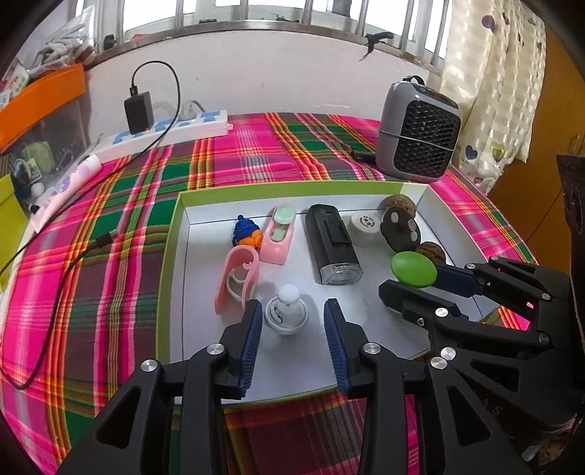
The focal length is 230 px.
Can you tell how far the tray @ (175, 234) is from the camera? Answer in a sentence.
The camera is 13.6 cm from the tray @ (175, 234).
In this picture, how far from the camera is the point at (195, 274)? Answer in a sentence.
That's 14.9 cm.
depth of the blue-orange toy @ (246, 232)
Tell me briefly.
Somewhere near 15.9 cm.
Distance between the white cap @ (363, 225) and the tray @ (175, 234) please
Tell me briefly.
roughly 14.1 cm
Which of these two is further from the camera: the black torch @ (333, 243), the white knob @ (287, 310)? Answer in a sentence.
The black torch is more distant.
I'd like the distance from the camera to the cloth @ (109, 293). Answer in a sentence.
Its depth is about 13.0 cm.
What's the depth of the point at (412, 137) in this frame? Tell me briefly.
21.8 cm from the camera.
